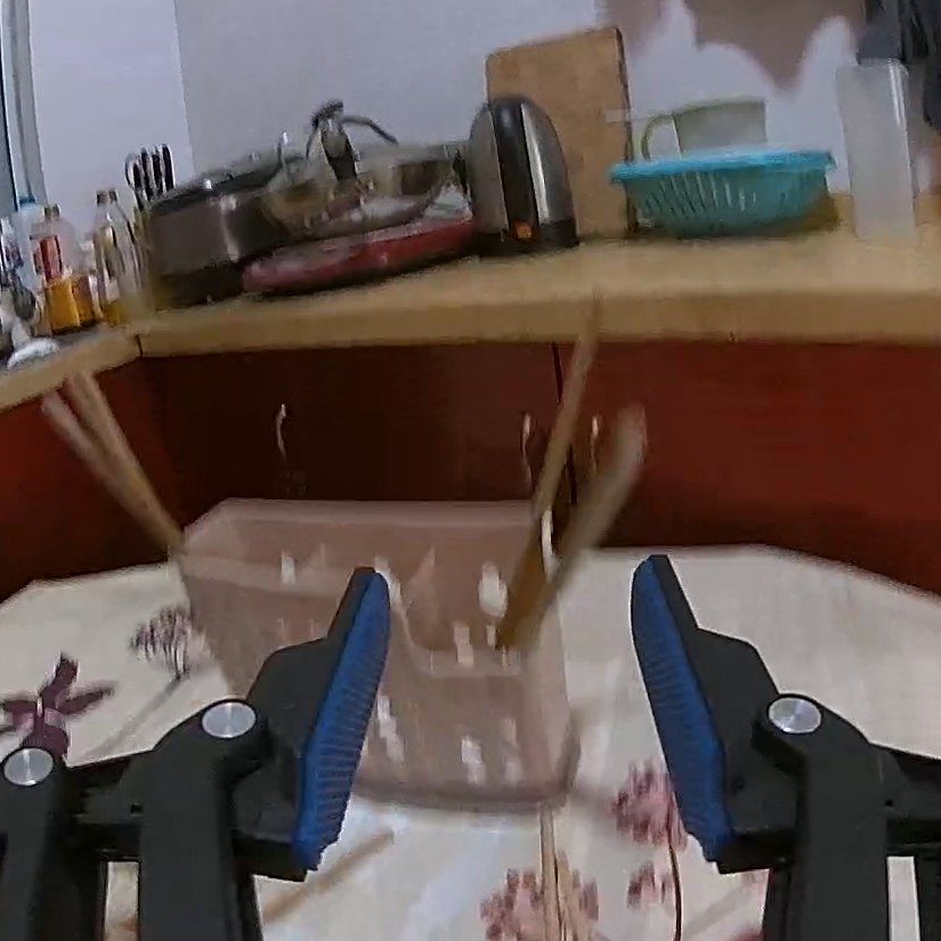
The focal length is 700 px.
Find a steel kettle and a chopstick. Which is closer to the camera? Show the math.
Steel kettle: pixel (516, 159), depth: about 89.2 cm
Chopstick: pixel (611, 484), depth: about 20.0 cm
Depths: 20.0 < 89.2
Answer: chopstick
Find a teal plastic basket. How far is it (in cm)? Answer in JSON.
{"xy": [687, 195], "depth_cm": 81.6}
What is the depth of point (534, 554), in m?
0.301
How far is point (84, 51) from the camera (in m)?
1.327
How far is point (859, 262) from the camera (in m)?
0.580
